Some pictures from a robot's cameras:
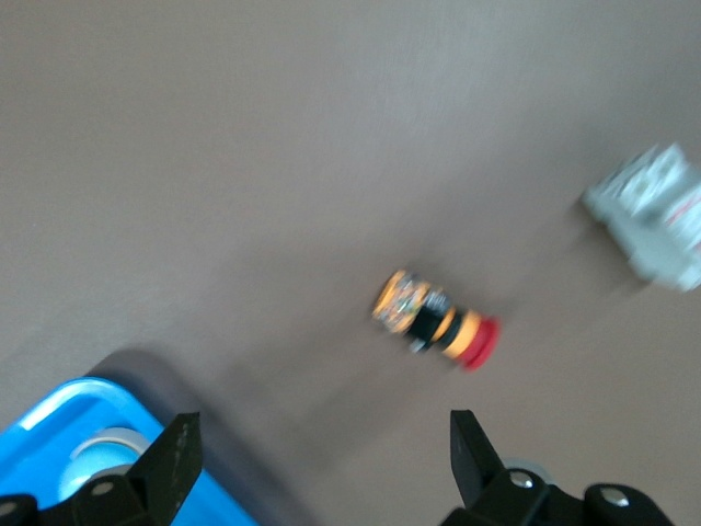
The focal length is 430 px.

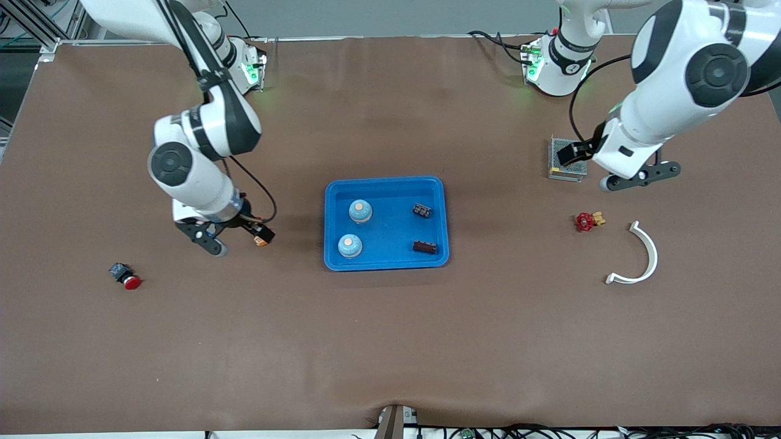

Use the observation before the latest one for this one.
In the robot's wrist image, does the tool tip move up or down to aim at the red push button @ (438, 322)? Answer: up
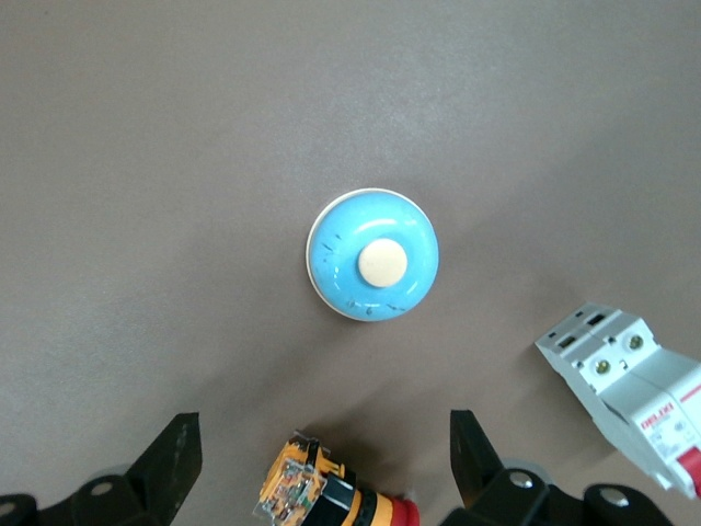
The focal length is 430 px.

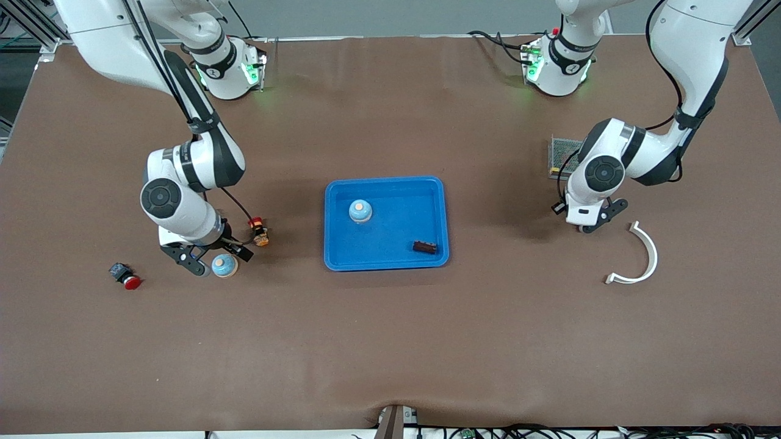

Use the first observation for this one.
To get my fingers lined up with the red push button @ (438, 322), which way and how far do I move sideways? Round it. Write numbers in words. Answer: right by seven centimetres
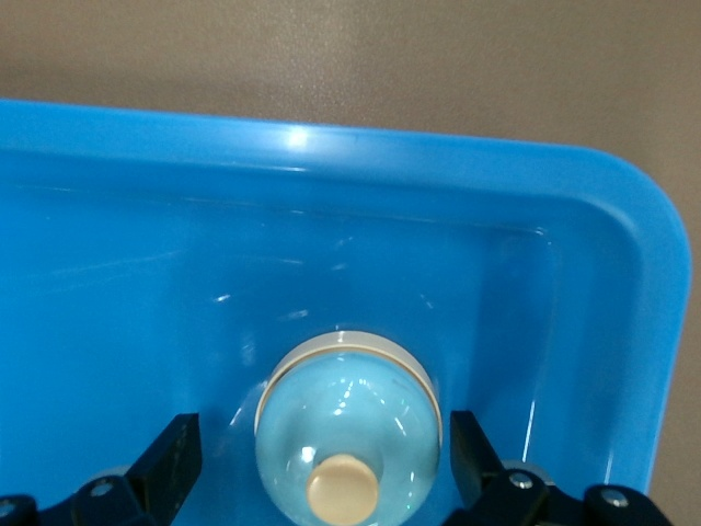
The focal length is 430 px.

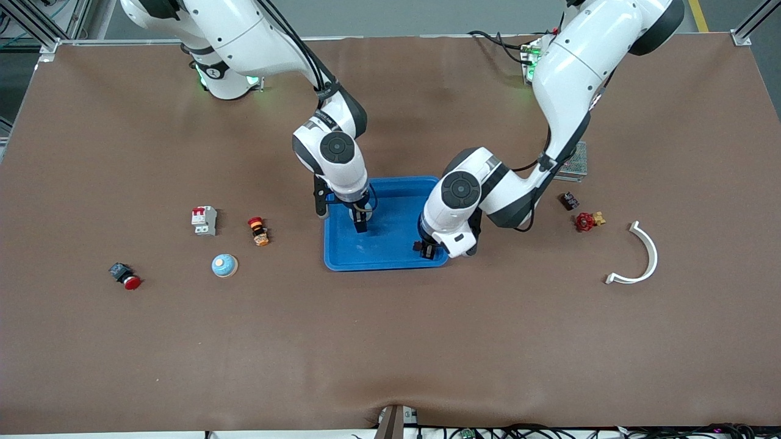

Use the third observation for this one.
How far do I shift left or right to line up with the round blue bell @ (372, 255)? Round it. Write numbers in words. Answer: right by two centimetres
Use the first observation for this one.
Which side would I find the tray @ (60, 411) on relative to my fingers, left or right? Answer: left
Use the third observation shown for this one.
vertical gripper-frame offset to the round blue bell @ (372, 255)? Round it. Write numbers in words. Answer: up by six centimetres
